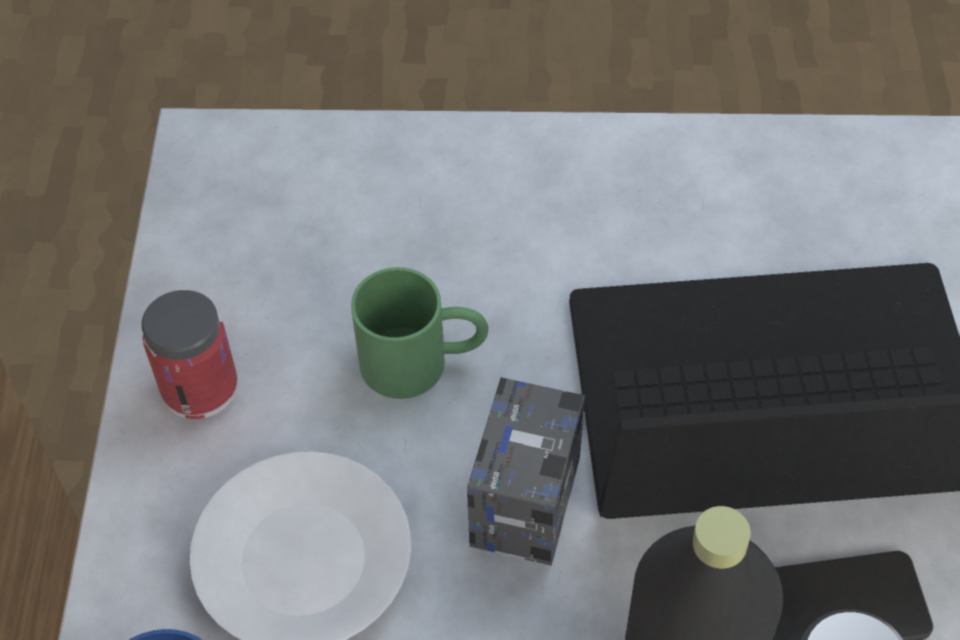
Report the depth value at the laptop near (767, 366). In metres, please. No need to be exact. around 1.3 meters
Report the depth value at the mug near (402, 315). In metres, please. No need to be exact. around 1.3 meters
Report the depth value at the jar near (189, 354). In metres, please. No need to be exact. around 1.2 meters
Report the depth value at the plate near (300, 549). In metres, please. No need to be exact. around 1.2 meters
Report the depth value at the spot at (702, 313). In metres, please. No need to be exact. around 1.3 meters
Report the depth value at the spot at (267, 154). In metres, please. No need to be exact. around 1.4 meters
I'm trying to figure out how much farther back the spot at (79, 208) is than the spot at (173, 299). Any idea (metres)? No need to be exact. around 1.4 meters
How far are the plate near (300, 549) and the laptop near (767, 366) from each other (metres)? No need to be exact. around 0.4 meters
